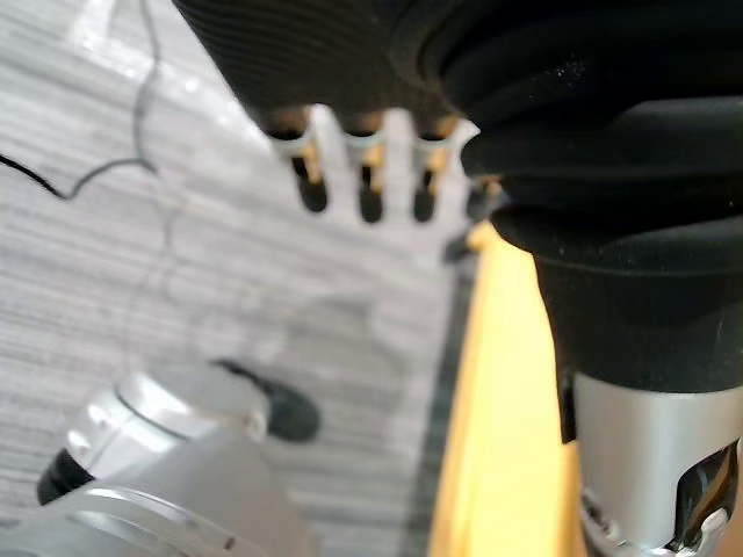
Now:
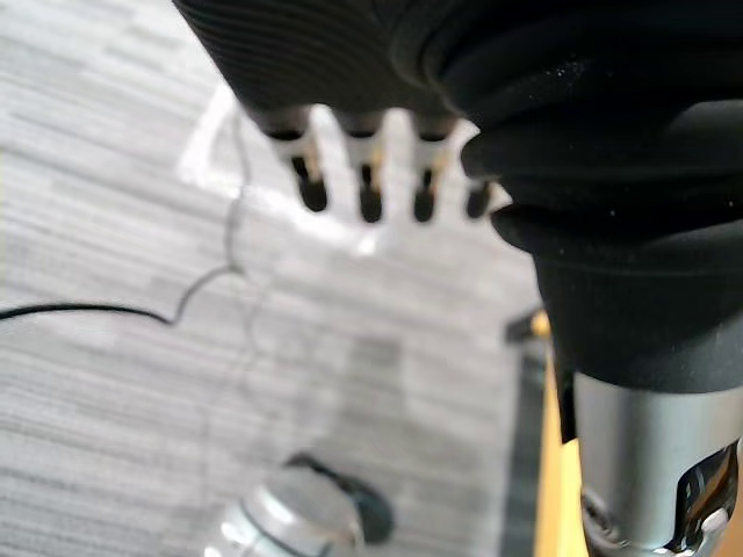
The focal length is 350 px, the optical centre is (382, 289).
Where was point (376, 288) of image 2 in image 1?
hidden
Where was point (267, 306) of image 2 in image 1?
[182, 207]
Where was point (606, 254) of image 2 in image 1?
on the gripper
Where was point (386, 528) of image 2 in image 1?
[310, 428]
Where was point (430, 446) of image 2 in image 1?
[359, 355]
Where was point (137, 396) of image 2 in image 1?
[27, 296]
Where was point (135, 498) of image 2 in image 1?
[32, 401]
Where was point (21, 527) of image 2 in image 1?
out of view
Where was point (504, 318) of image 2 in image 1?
[444, 238]
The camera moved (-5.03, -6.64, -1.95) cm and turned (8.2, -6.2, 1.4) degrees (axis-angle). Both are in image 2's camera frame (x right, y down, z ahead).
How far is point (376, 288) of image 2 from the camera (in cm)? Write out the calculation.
Same point in image 1: hidden, so can't triangulate
Depth by eye ≈ 64.9 cm
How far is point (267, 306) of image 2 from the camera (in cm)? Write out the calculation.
Same point in image 1: (182, 207)
Lens distortion: small
With the camera's turn undone = (182, 207) rotated by (-8.2, 6.2, -1.4) degrees = (232, 265)
Shift in y = 265 − 306 = -41 px
Pixels from centre = 265 − 289 = -24 px
Depth = (focal length × move down − pixels from centre × move ahead) / shift = (350 × (-6.64) − (-24) × (-1.95)) / (-41) = (-2324 − 46.8) / (-41) = -2370.8 / (-41) = 57.8 cm
